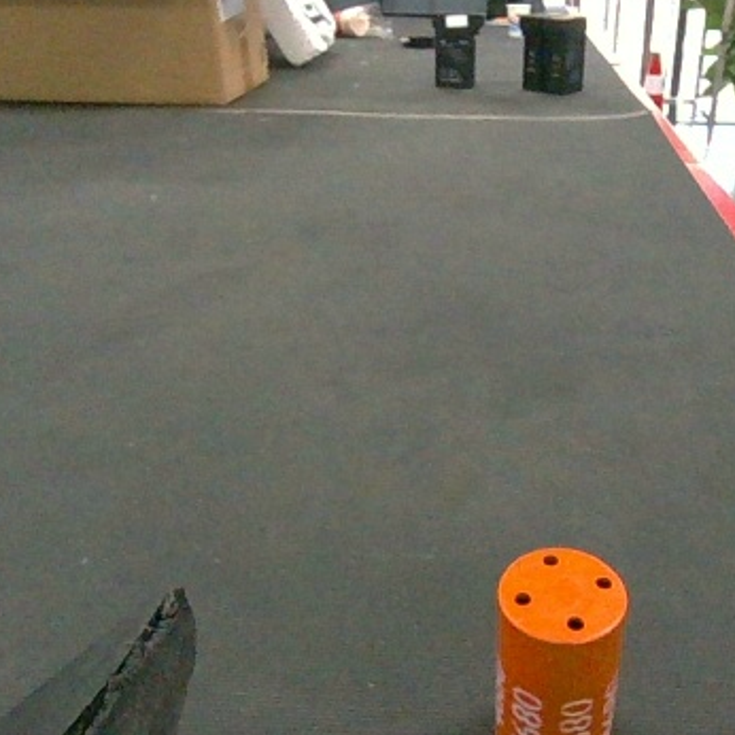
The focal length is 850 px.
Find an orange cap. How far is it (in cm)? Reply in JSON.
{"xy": [561, 600], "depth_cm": 28.6}
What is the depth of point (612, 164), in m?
1.103
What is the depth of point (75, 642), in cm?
36.6
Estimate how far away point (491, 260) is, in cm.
80.7
